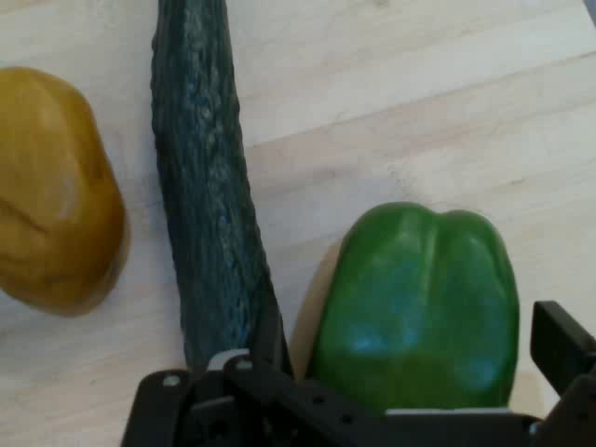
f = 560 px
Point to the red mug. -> Red mug not found
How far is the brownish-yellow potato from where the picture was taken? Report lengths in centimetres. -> 19cm
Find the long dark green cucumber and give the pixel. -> (x=199, y=187)
